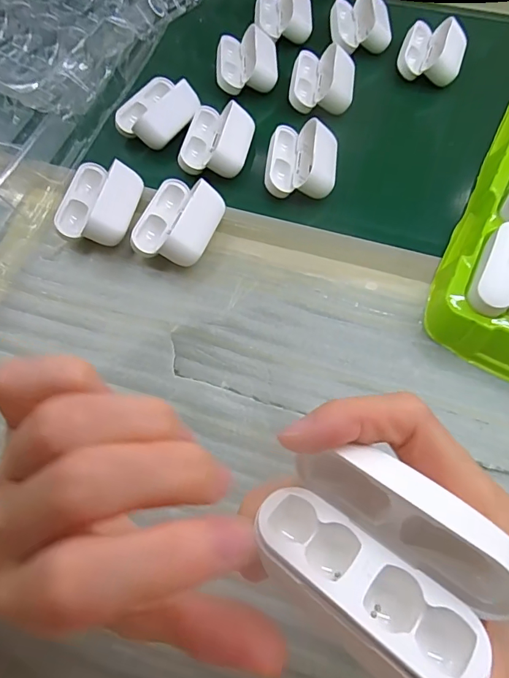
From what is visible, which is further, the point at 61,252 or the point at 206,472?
the point at 61,252

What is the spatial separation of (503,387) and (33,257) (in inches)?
13.12

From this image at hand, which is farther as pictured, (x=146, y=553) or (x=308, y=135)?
(x=308, y=135)

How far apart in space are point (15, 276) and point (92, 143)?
0.137 m

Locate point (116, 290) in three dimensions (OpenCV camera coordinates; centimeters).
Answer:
(-9.8, -3.5, 31.7)

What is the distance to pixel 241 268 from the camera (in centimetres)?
31.4

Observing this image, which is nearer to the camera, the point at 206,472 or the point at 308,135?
the point at 206,472

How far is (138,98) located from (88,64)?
0.047 meters

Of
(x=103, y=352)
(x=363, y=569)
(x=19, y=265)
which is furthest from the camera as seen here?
(x=19, y=265)

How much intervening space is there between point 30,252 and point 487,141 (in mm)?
373

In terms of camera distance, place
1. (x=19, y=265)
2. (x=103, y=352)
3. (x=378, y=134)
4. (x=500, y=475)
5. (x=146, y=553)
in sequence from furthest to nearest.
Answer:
(x=378, y=134), (x=19, y=265), (x=103, y=352), (x=500, y=475), (x=146, y=553)

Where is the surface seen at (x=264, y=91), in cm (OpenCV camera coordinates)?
(0.9, -22.2, 39.8)

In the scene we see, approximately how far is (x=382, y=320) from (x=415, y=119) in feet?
0.679

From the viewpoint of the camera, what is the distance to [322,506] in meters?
0.129

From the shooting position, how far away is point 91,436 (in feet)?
0.334

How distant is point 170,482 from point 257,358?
19.2cm

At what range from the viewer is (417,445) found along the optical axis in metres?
0.127

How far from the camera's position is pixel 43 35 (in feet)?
1.237

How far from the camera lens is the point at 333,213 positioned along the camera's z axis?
1.184 feet

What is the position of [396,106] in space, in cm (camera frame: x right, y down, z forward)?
(12.6, -20.6, 39.4)

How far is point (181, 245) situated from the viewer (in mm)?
297

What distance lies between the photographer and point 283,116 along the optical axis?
406 mm

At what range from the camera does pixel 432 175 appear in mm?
360
